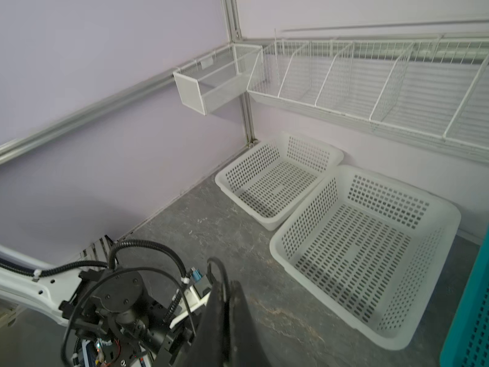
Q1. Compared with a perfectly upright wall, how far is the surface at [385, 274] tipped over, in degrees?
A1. 89

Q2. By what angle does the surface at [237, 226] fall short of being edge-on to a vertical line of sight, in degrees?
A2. 90

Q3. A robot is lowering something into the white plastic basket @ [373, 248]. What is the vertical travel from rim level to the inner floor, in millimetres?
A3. 100

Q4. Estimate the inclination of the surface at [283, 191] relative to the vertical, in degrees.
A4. 89

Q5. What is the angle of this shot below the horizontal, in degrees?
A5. 43

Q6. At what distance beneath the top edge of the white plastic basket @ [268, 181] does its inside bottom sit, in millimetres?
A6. 98

